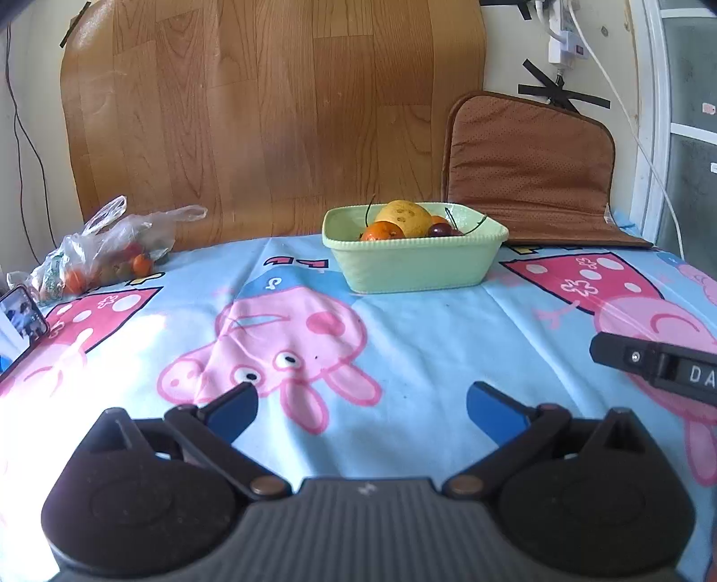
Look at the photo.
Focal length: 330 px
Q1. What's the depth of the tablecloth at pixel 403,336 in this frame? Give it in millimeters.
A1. 243

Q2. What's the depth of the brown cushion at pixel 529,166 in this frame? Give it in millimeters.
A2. 496

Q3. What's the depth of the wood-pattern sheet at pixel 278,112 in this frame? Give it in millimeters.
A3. 435

